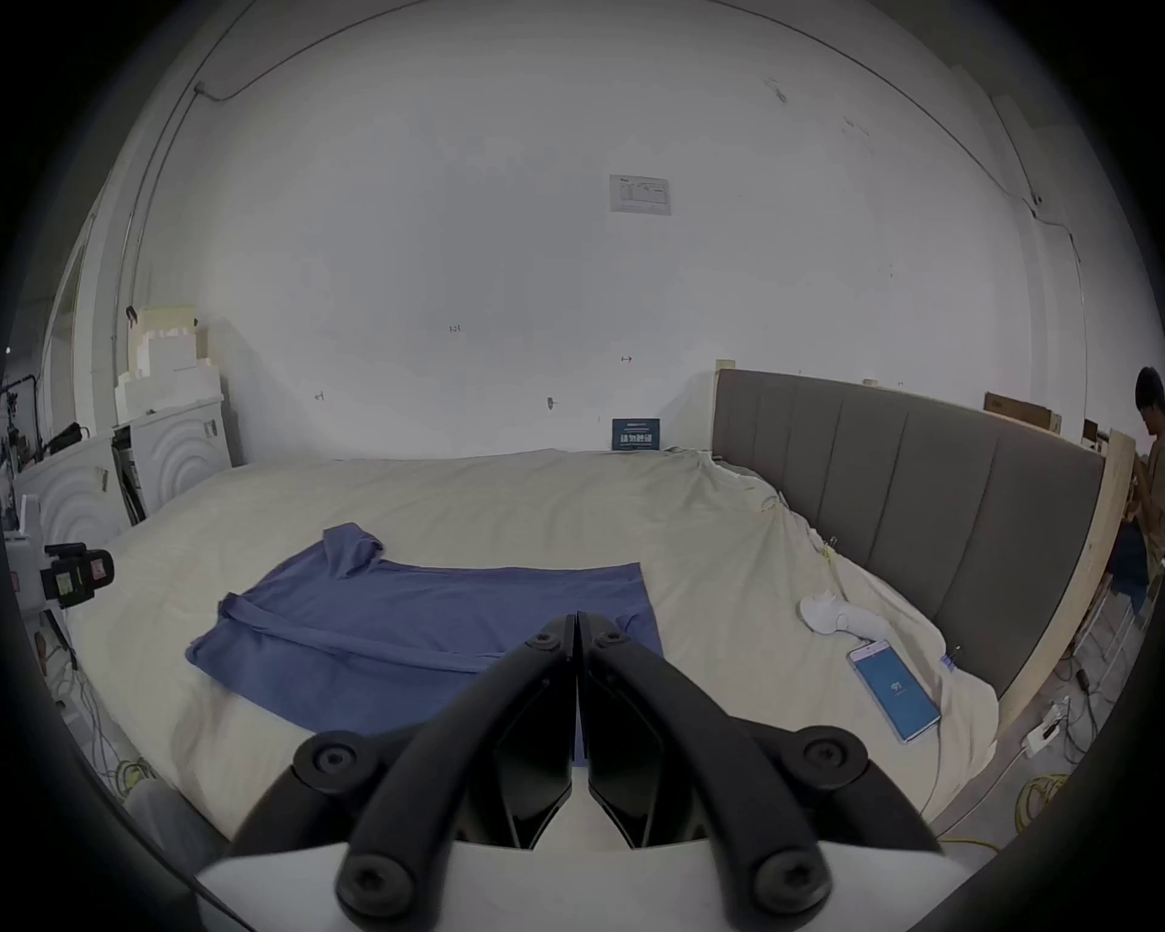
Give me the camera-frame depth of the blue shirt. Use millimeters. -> 348
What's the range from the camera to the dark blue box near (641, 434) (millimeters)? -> 1259
